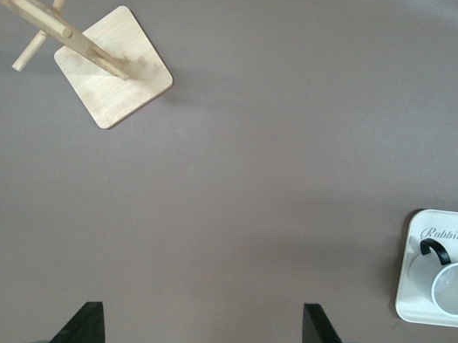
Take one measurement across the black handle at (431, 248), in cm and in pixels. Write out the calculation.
Physical span ≈ 5.9 cm
Edges: (420, 242), (450, 258)
Span in pixels = √((450 - 420)² + (258 - 242)²) = 34 px
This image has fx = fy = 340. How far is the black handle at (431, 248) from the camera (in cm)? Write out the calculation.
Depth = focal length × physical span / span in pixels = 340 × 5.9 / 34 = 59.0 cm
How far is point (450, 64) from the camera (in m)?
0.593
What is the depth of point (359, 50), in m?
0.594
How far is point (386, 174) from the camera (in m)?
0.619
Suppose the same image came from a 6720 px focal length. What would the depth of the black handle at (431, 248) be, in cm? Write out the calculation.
Depth = focal length × physical span / span in pixels = 6720 × 5.9 / 34 = 1166.1 cm
